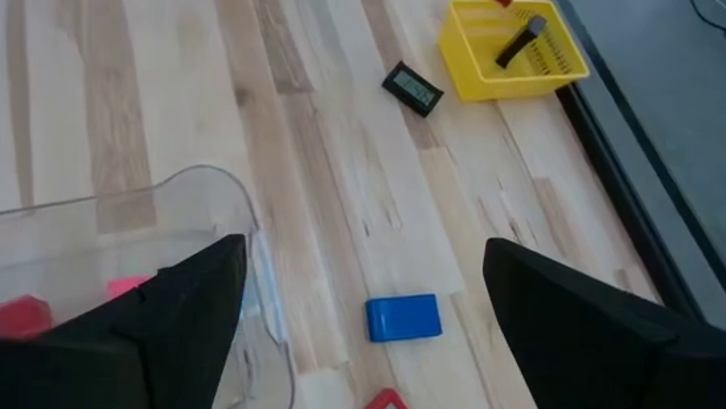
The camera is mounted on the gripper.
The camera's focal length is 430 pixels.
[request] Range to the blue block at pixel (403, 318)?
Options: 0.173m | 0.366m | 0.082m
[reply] 0.366m
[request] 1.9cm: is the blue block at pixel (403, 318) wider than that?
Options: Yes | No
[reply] Yes
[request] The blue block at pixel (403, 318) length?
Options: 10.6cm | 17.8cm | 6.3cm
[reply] 6.3cm
